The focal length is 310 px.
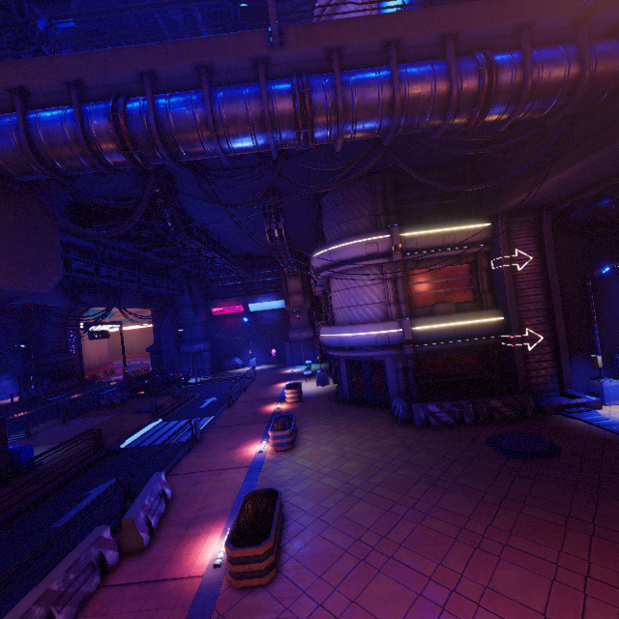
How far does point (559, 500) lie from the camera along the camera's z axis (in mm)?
7906

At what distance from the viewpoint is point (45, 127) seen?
8367 millimetres

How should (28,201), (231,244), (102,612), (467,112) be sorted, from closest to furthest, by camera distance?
(102,612) → (467,112) → (28,201) → (231,244)

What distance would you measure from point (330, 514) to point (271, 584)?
2445mm

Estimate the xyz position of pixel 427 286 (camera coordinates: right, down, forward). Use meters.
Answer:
(6.32, -1.21, 16.52)

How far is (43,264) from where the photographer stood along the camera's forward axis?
11.3 m

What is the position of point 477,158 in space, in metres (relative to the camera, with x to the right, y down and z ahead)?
(8.58, -7.74, 15.83)

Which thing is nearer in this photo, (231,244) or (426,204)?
(426,204)

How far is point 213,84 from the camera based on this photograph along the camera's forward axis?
892 centimetres

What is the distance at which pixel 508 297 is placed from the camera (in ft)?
48.6

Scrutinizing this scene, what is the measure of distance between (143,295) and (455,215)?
30.8m

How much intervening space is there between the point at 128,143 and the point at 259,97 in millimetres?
3830

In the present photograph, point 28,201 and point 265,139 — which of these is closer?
point 265,139

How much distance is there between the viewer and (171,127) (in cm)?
842

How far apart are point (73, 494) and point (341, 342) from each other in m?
12.8

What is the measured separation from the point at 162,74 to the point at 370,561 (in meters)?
13.0

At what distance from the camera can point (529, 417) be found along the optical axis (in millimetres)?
13312

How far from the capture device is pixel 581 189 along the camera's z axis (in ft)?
41.8

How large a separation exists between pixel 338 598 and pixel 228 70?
12.7m

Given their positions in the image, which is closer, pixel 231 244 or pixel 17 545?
pixel 17 545

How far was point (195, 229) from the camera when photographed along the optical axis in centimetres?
1662

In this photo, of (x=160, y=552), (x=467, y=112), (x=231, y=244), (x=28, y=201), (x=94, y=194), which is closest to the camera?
(x=160, y=552)

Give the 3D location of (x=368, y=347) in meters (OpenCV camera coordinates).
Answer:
(3.05, 1.99, 16.16)
